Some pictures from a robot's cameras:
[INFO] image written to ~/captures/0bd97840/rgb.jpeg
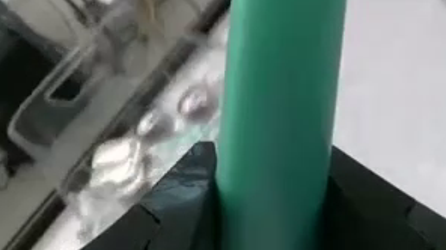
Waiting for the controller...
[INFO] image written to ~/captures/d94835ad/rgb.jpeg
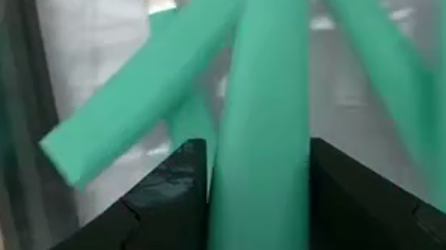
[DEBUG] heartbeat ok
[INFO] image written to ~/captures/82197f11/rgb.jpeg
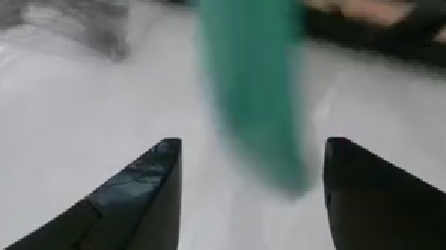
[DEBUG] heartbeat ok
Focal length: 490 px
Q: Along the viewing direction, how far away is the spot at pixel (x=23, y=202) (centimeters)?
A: 31.8 centimetres
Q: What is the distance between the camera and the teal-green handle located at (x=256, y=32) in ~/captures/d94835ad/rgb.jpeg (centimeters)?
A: 10.5 centimetres
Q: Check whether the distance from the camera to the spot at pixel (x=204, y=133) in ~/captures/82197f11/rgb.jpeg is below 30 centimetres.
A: no
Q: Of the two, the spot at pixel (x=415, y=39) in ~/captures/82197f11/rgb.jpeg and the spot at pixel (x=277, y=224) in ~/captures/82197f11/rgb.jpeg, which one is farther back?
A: the spot at pixel (x=415, y=39) in ~/captures/82197f11/rgb.jpeg
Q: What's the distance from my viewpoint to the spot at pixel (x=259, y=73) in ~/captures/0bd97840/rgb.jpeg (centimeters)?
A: 7.9 centimetres
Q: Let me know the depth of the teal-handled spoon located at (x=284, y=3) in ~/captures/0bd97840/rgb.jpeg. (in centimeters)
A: 7.6 centimetres
